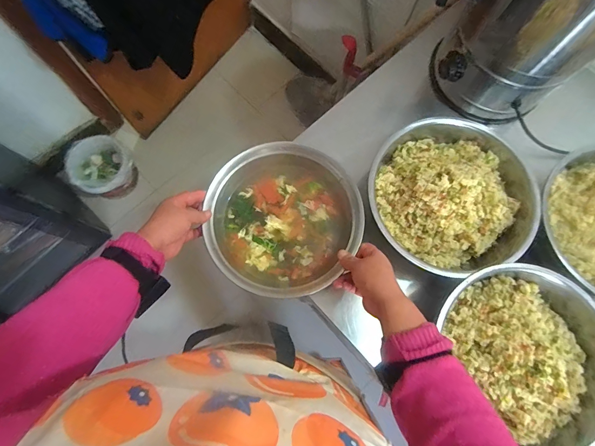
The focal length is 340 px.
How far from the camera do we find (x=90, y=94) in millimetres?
1377

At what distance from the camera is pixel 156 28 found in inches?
40.86

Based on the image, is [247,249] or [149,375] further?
[247,249]

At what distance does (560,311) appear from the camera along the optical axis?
60.3 cm

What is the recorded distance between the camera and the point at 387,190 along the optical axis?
24.62 inches

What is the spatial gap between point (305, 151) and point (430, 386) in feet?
1.31

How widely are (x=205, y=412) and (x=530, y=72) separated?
0.72m

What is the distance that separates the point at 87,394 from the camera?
0.25 meters

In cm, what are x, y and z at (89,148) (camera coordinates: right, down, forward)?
(-88.9, -31.7, 139.8)

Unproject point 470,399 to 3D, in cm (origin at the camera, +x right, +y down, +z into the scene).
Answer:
(17.2, 17.6, 34.2)

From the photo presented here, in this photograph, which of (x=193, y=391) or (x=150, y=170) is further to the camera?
(x=150, y=170)

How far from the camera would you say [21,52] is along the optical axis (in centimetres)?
110.2

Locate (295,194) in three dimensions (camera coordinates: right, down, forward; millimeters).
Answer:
(-5, -55, 636)

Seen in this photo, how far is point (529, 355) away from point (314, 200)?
413 mm

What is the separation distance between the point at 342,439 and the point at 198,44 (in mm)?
1584

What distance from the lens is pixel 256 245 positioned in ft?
2.03

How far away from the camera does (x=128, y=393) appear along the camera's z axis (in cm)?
25.3

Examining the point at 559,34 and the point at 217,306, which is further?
the point at 217,306

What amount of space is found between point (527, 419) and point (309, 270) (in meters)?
0.39

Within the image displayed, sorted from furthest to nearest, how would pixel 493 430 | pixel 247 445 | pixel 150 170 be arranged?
1. pixel 150 170
2. pixel 493 430
3. pixel 247 445

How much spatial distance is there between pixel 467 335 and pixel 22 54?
153.1 cm

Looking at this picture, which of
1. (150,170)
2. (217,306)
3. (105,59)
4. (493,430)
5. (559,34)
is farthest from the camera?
(150,170)

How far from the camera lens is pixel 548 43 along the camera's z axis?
22.11 inches
